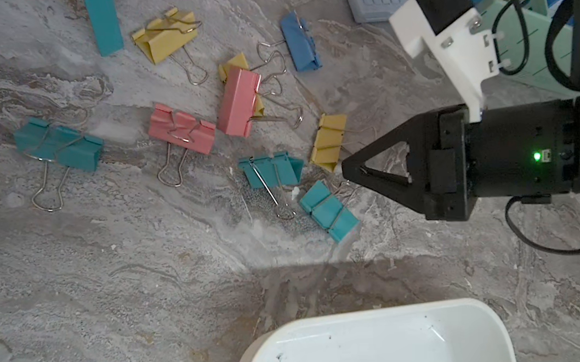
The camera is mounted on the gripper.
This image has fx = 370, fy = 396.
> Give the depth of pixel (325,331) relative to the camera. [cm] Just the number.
30.8
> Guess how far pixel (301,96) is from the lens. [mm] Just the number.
371
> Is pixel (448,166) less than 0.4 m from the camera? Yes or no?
yes
